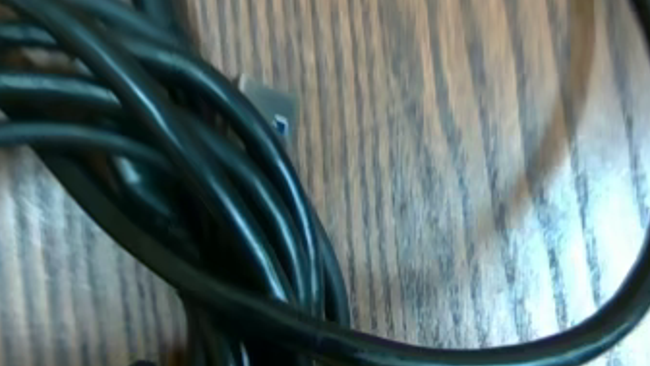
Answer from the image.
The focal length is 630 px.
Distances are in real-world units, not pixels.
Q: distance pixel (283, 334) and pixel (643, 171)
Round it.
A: Approx. 8 centimeters.
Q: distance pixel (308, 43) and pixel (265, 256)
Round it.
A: Approx. 5 centimeters.
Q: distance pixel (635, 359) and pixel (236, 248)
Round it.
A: Approx. 8 centimeters.
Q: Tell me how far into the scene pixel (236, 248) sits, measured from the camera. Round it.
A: Approx. 9 centimeters.
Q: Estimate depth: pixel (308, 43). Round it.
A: Approx. 11 centimeters.
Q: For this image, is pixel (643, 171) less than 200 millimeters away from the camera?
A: Yes.
